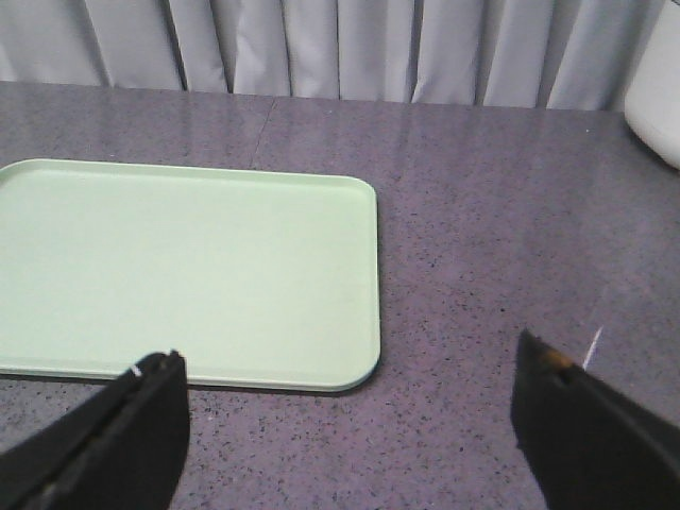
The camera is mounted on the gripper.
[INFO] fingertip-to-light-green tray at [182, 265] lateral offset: 13 cm left
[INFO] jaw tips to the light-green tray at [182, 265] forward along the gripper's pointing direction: 30 cm
